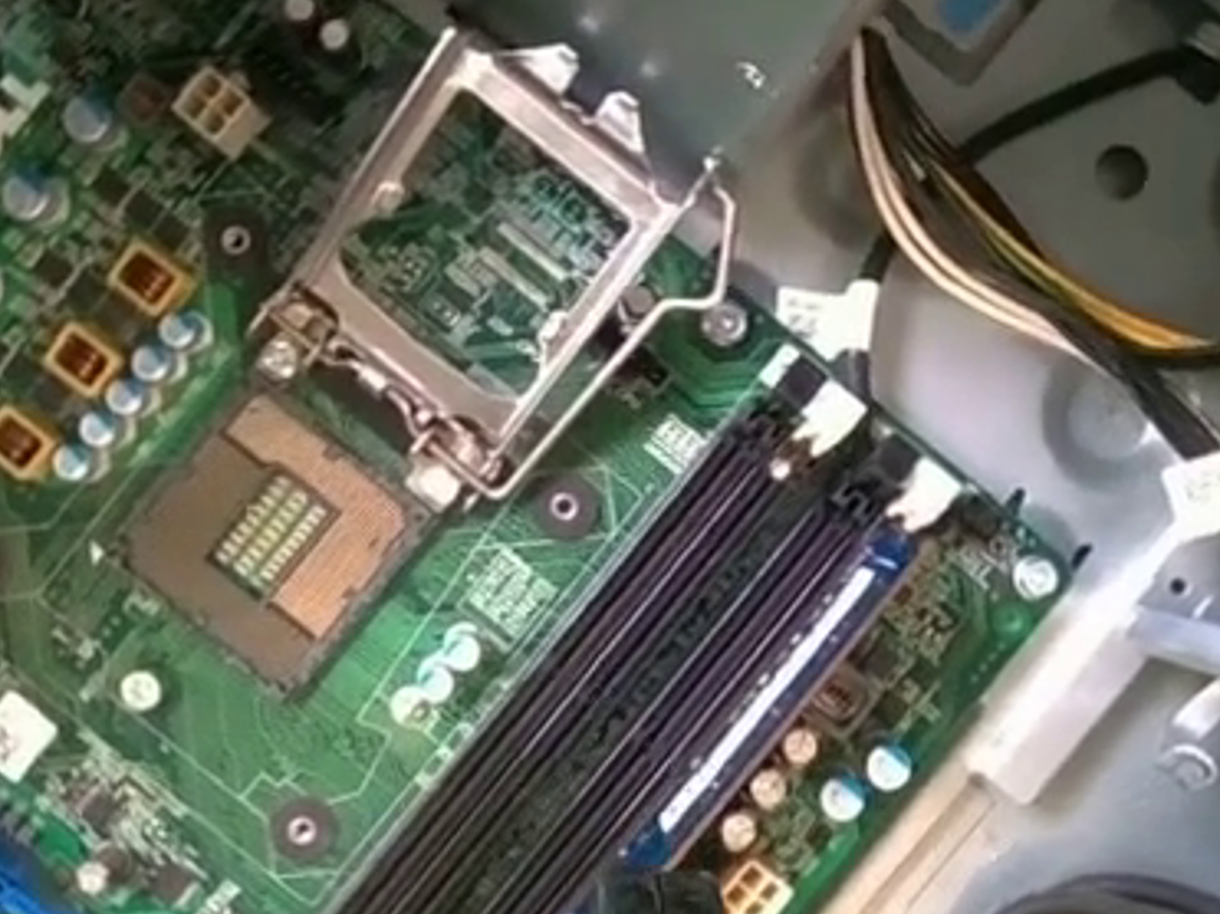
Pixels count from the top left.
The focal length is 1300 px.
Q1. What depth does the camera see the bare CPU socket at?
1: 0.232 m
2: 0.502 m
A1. 1

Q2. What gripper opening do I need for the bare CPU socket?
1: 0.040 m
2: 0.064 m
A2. 1

